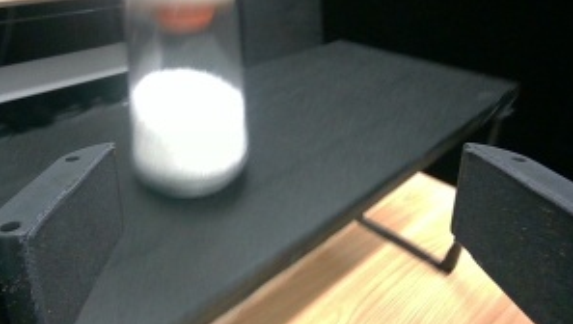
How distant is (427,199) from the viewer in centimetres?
56.0

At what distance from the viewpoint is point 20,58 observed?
74.96 inches

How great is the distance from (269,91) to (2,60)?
6.727ft

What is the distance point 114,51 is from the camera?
202.1cm

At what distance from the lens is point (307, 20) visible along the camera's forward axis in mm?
1493

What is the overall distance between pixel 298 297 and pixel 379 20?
3.560 ft

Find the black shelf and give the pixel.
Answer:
(344,126)

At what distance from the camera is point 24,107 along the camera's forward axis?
83.41 inches

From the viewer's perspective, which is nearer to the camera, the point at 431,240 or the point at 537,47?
the point at 431,240

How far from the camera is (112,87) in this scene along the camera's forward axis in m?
2.35

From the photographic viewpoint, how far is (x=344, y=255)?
0.46 m

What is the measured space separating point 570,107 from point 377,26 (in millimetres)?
563

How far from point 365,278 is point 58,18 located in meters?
2.08

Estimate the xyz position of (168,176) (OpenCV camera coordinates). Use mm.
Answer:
(-65, 8, 229)

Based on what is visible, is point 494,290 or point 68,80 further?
point 68,80

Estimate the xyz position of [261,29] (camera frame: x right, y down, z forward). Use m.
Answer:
(-0.088, -0.459, 1.426)

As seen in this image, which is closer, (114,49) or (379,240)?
(379,240)

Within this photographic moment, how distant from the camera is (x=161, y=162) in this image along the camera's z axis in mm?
229
